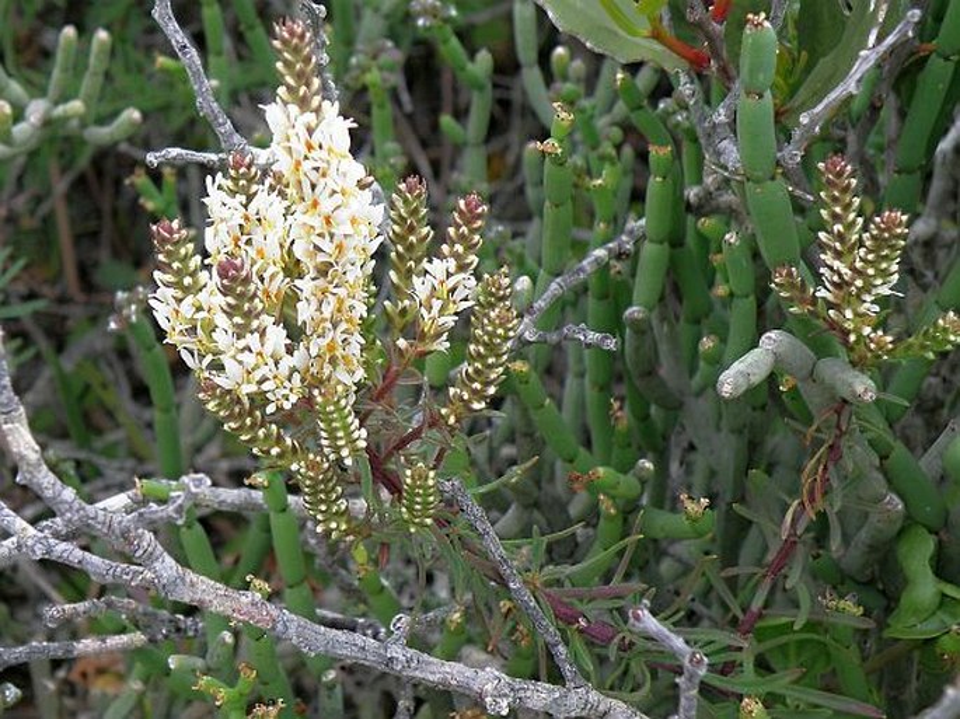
1. Give me the longest visible dimension of the flower cluster at (323,303). Round it. Answer in a sentence.
In the real world, the longest dimension of the flower cluster at (323,303) is about 9 cm.
2. Please work out how wide the flower cluster at (323,303) is. Round it. Answer in a sentence.
The real-world width of the flower cluster at (323,303) is close to 6 cm.
3. Farther one, the reddish stem segment at (680,46) or the segmented green stalk at (173,452)? Answer in a sentence.
As for the reddish stem segment at (680,46) and the segmented green stalk at (173,452), the farther away is the segmented green stalk.
4. Compute the depth of the bare twig at (515,580) in camera coordinates. Round it. Answer in a sentence.
Looking through the camera, the bare twig at (515,580) is about 40 cm away.
5. What's the distance to the flower cluster at (323,303) from the camera position? Round it. Answer in a sentence.
The picture puts the flower cluster at (323,303) at a depth of 38 cm.
